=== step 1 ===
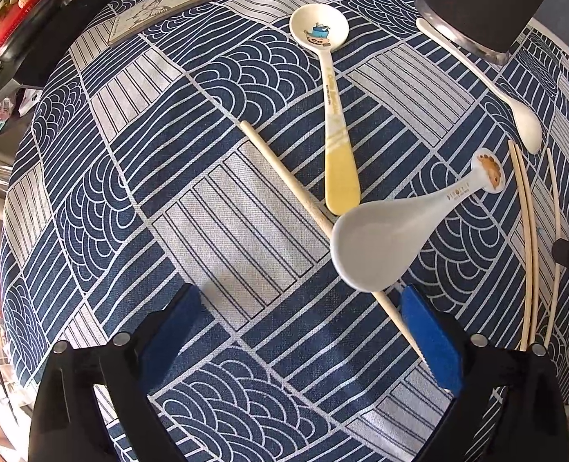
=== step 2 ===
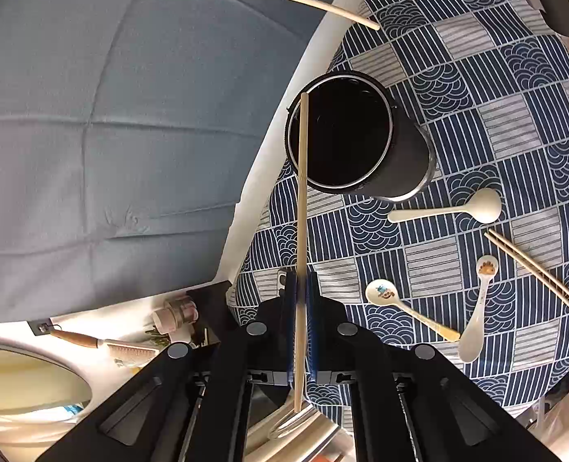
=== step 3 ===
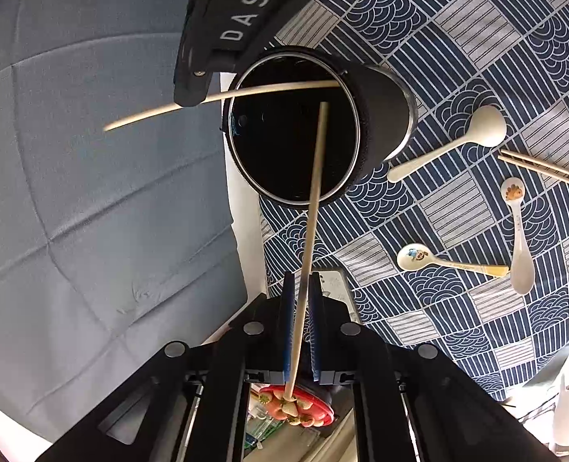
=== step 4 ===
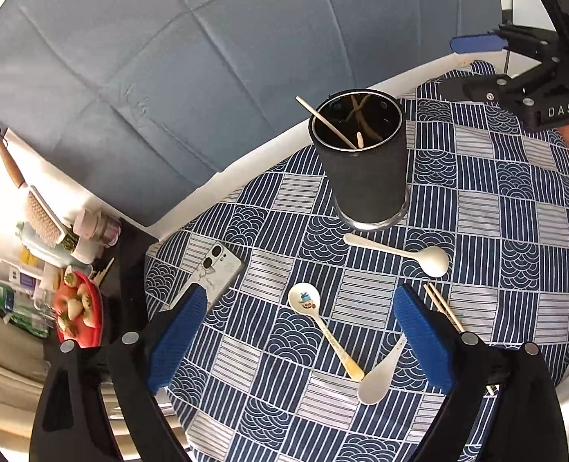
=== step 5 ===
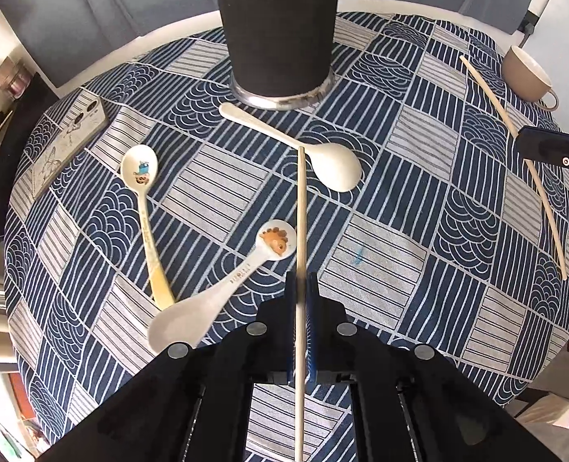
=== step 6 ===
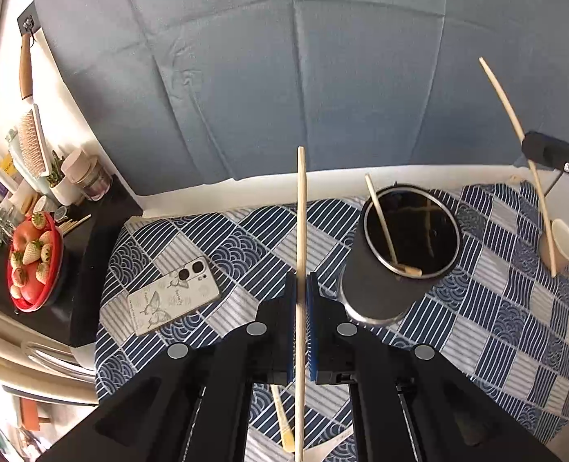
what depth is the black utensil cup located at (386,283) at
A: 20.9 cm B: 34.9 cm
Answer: A
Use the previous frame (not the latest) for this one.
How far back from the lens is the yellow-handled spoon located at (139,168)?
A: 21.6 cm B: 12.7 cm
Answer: A
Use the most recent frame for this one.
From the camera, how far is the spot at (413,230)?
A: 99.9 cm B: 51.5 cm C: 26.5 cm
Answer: C
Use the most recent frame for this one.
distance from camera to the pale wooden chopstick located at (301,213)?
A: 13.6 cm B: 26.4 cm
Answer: A
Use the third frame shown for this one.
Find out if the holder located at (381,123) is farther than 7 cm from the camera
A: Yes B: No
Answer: A
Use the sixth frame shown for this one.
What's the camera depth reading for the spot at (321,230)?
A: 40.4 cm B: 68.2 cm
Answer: A
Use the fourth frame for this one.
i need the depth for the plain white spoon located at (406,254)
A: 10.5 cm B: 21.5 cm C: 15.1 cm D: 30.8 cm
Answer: D
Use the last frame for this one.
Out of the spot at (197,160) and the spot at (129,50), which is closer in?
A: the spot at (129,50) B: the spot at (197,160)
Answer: A
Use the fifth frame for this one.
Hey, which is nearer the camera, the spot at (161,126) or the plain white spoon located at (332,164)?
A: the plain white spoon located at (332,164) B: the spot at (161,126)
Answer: A
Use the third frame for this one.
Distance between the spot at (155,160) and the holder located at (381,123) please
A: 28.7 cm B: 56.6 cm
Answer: A
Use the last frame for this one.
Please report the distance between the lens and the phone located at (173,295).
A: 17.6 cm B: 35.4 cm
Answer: B
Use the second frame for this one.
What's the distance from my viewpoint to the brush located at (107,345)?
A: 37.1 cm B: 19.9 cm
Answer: A
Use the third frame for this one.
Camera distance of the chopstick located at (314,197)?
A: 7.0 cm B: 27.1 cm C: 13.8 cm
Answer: C
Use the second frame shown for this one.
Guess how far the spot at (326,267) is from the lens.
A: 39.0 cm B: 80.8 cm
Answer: A
